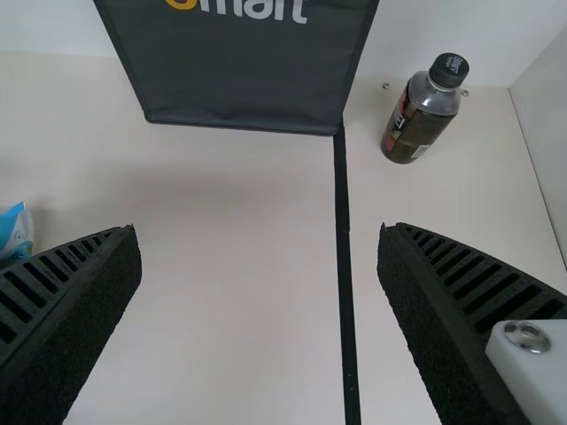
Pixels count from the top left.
### Keeping the bottle seen at column 430, row 101 visible while masking the creased blue-white wipes pack, from which side of the image should a card slide in: left or right?
Left

### Two boxes are each made to snugly fit one item, the black cap seen at column 449, row 68 or the bottle seen at column 430, row 101. Which box is made for the bottle seen at column 430, row 101, the smaller box or the bigger box?
The bigger box

### If a gripper can open just wide enough to grasp the black cap seen at column 449, row 68, can it open wide enough to grasp the bottle seen at column 430, row 101?
No

### If this image had been mistakenly mirrored left-to-right, on which side of the creased blue-white wipes pack would the black cap seen at column 449, row 68 appear, left or right?
Left

### Measuring horizontal pixel position from the image's left edge, is the black strip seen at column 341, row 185 nearer to that edge than the bottle seen at column 430, row 101?
Yes

### In the camera's view, should the gripper head right or left to get from the black strip to the black cap seen at column 449, row 68?
Right

